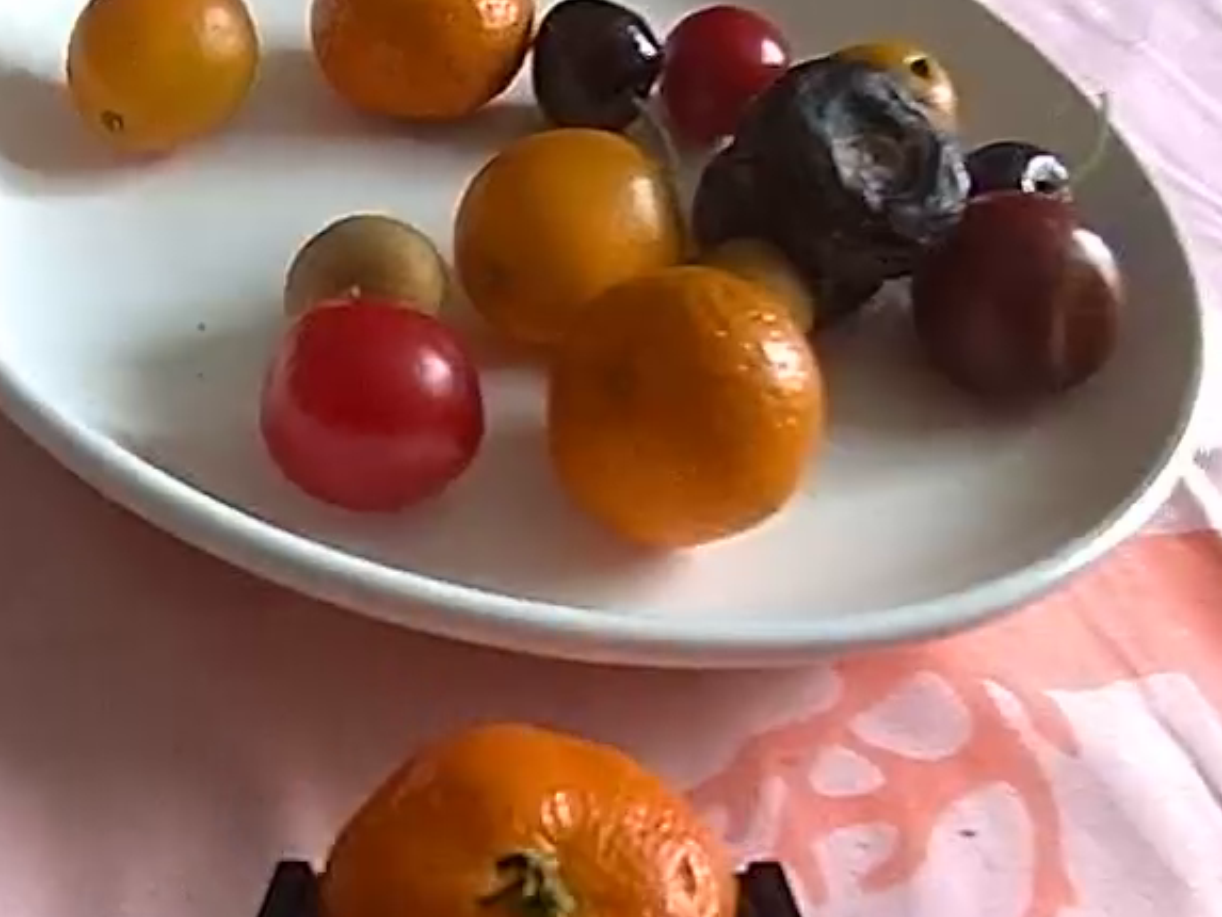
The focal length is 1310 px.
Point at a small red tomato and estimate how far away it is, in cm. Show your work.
Position in the image: (374, 404)
Edges: (261, 405), (483, 405)
Apparent size = 483 - 261 = 222 px
True size ≈ 3.1 cm
Distance = focal length × true size / apparent size = 1310 × 3.1 / 222 = 18.3 cm
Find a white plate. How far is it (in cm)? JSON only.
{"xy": [101, 288], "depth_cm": 21.4}
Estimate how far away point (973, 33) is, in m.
0.293
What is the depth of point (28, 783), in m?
0.166
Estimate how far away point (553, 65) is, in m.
0.252
